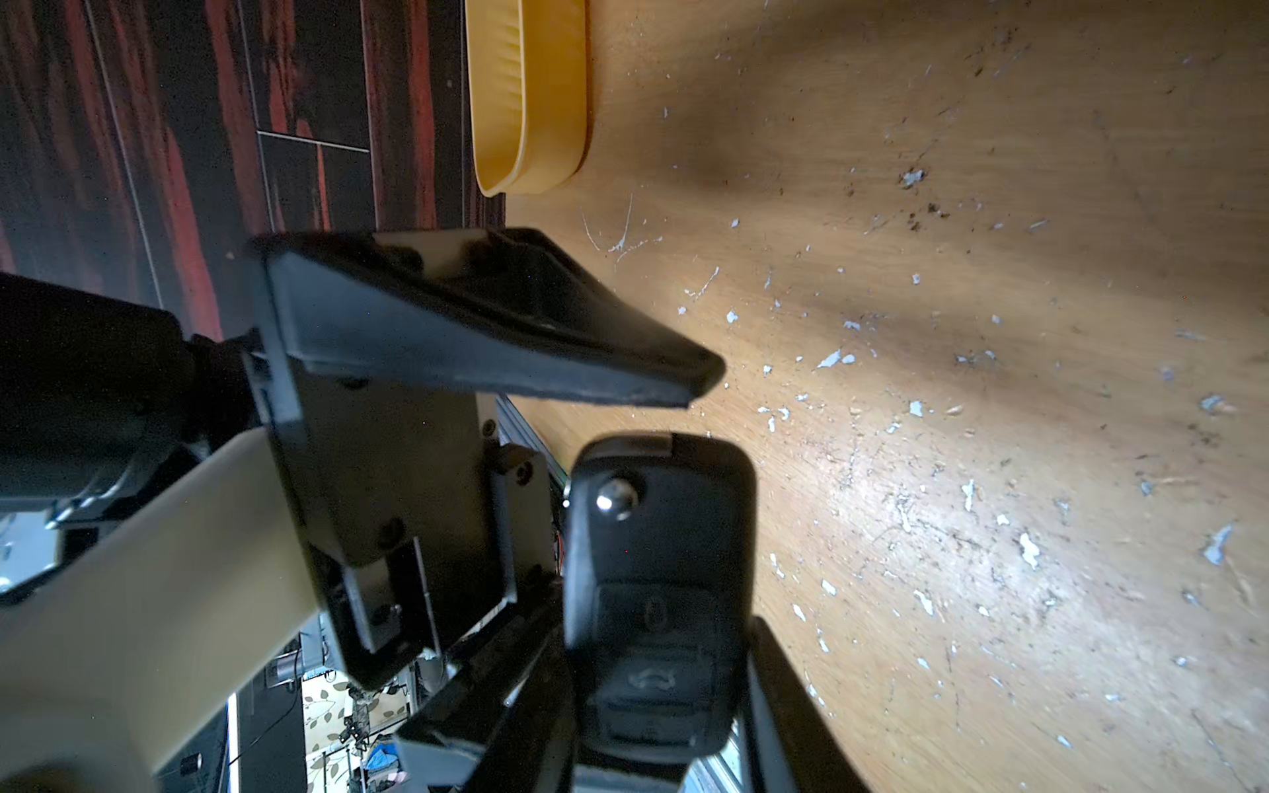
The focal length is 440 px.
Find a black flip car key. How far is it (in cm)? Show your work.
Position in the image: (659, 535)
Edge pixels: (564, 594), (750, 604)
Apparent size = sqrt((750 - 564)**2 + (604 - 594)**2) = 186 px
True size ~ 3.2 cm
Distance = focal length * true size / apparent size = 440 * 3.2 / 186 = 7.6 cm
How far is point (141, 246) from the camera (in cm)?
49.3
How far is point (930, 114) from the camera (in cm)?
17.9
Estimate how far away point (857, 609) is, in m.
0.225
